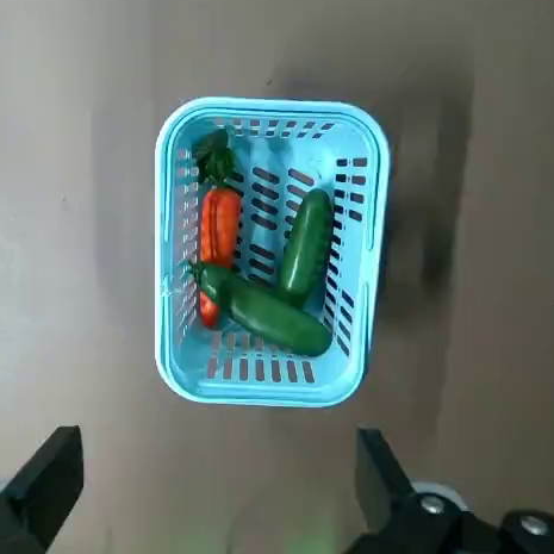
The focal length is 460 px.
<question>How far do the arm's fingertips sit from the basket @ (271, 251)?</question>
<answer>41.5 centimetres</answer>
